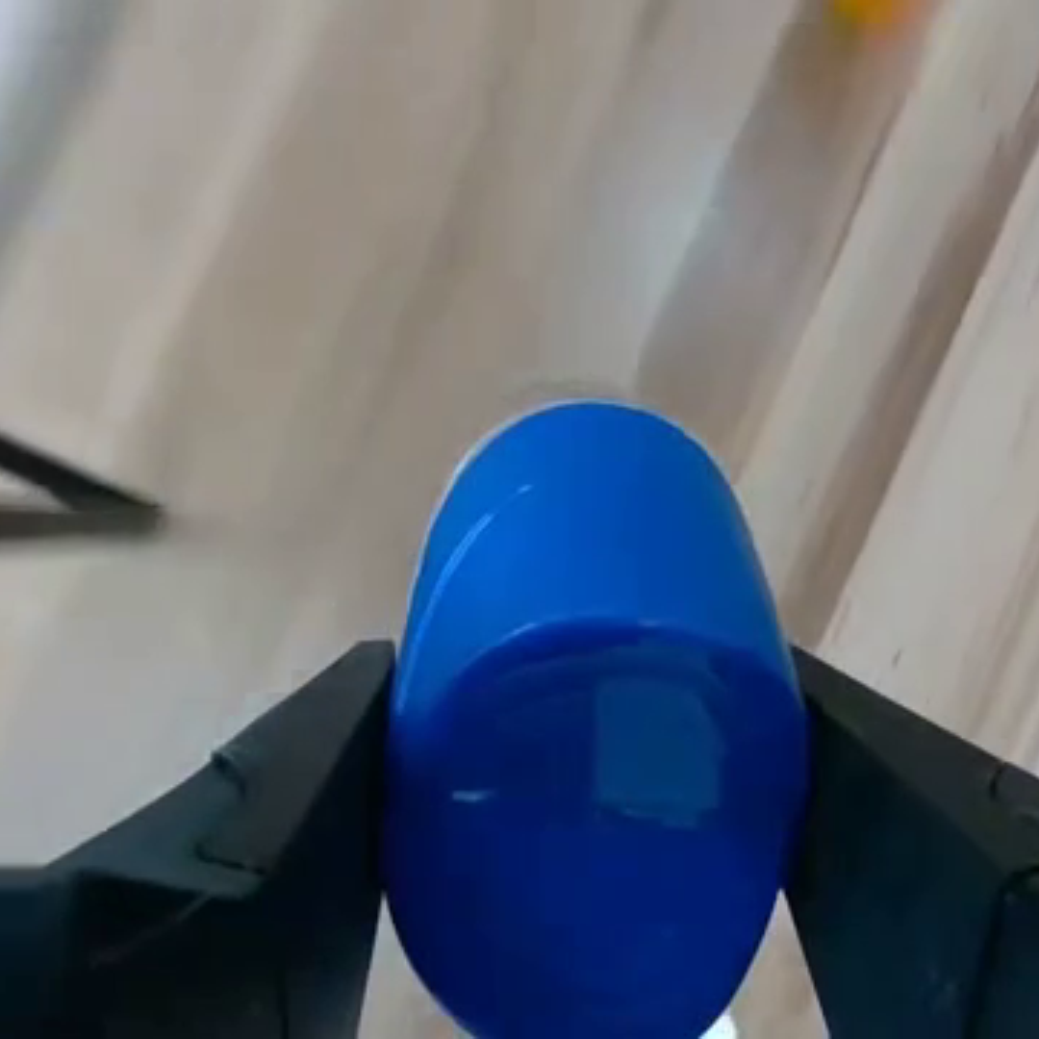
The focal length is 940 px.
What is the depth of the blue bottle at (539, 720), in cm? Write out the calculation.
Physical size ≈ 3.7 cm
Edge pixels: (391, 720), (806, 720)
Apparent size = 806 − 391 = 415 px
Distance from the camera = focal length × physical size / apparent size = 940 × 3.7 / 415 = 8.4 cm
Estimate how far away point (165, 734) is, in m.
0.29
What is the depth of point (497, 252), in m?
0.29
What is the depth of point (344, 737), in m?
0.08
